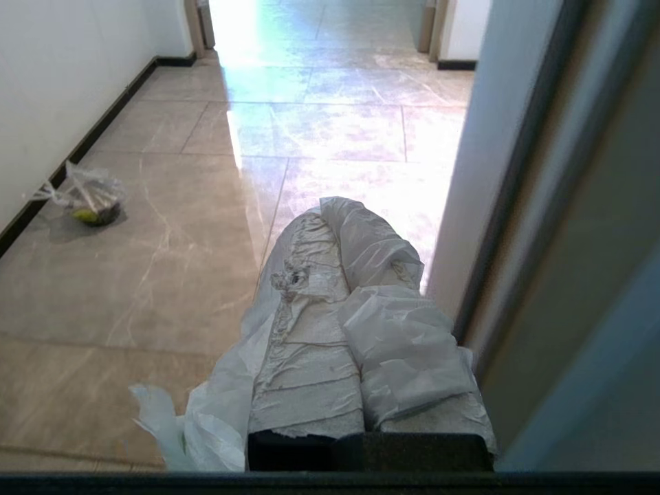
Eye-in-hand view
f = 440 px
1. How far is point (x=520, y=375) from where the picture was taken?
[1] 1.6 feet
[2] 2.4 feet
[1]
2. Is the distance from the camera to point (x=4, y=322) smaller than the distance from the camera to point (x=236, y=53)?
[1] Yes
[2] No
[1]
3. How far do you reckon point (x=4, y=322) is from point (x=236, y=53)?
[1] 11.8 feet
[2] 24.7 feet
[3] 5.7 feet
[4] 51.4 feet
[3]
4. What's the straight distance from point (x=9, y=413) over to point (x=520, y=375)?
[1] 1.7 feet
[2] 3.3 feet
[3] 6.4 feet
[2]
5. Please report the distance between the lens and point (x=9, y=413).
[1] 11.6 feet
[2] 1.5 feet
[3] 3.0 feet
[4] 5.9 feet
[3]
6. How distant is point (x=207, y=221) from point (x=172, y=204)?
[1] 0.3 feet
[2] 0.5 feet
[2]
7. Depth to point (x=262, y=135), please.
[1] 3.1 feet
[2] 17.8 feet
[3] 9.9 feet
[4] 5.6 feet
[4]
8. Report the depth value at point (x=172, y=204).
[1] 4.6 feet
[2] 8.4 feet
[1]
